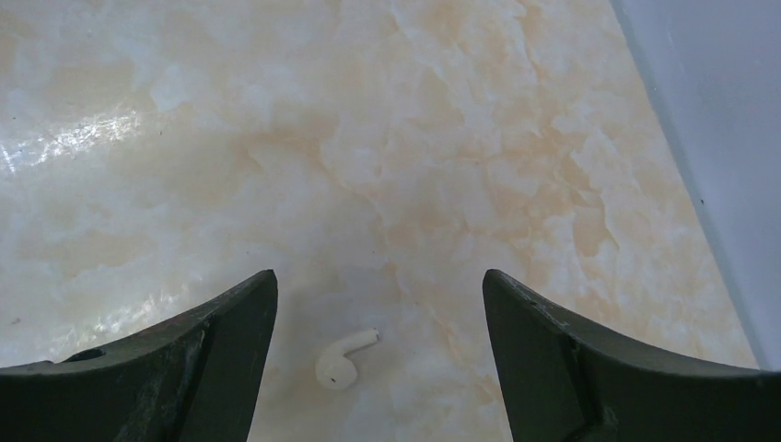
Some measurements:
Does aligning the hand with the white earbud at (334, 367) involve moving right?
No.
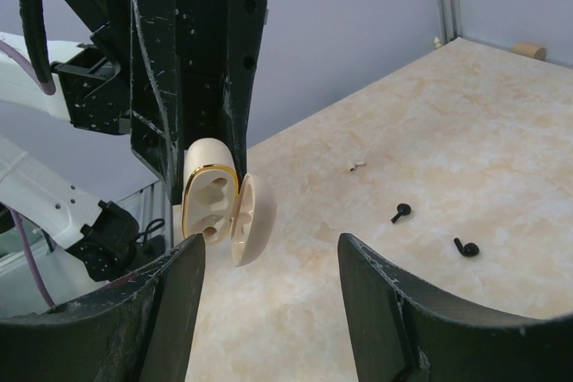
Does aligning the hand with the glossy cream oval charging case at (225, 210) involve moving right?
No.
